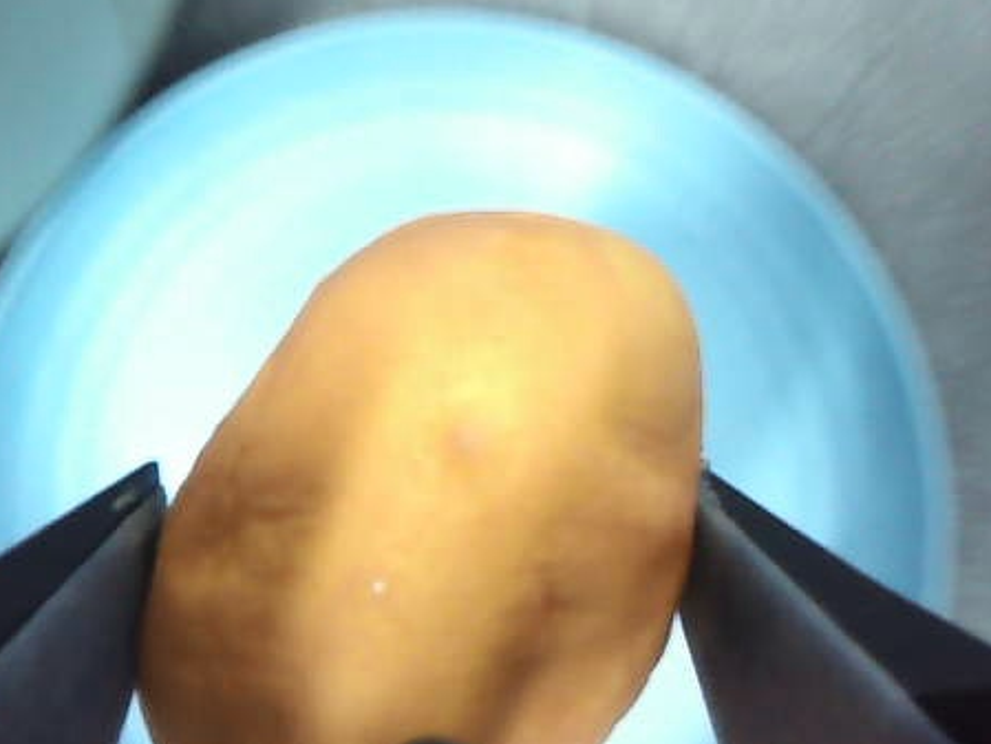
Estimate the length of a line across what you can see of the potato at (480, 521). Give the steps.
True size ≈ 5.8 cm
Opposite edges: (166, 521), (694, 521)
Size in pixels = 694 - 166 = 528 px
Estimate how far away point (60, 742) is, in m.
0.096
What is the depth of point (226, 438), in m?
0.107
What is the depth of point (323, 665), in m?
0.086
